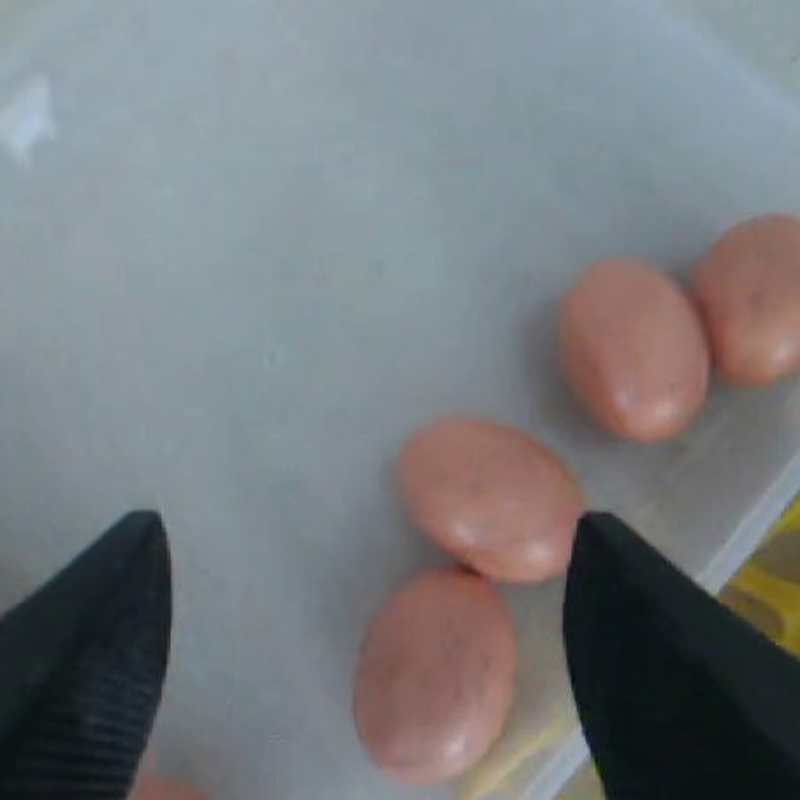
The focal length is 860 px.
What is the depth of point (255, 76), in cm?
29.9
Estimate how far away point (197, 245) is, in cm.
28.3
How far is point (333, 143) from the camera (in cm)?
29.6
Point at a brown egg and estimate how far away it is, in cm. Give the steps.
Pixel: (770, 276)
Endpoints: (750, 220), (795, 370)
Span in the image = sqrt((795 - 750)**2 + (370 - 220)**2) = 157 px
True span ~ 4.6 cm
Distance = focal length * true span / span in the image = 860 * 4.6 / 157 = 25.2 cm
